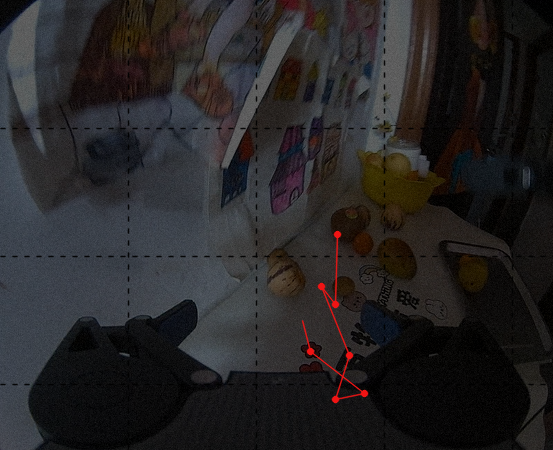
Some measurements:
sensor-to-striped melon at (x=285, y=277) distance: 291 mm.
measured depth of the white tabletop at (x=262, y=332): 265 mm.
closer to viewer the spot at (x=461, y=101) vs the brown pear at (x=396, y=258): The brown pear at (x=396, y=258).
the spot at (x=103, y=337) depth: 68 mm.
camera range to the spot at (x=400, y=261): 345 mm.
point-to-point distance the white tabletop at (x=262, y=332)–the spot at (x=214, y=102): 228 mm.
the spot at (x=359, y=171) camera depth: 652 mm.
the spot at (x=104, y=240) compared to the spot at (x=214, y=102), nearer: The spot at (x=104, y=240).
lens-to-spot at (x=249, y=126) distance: 216 mm.
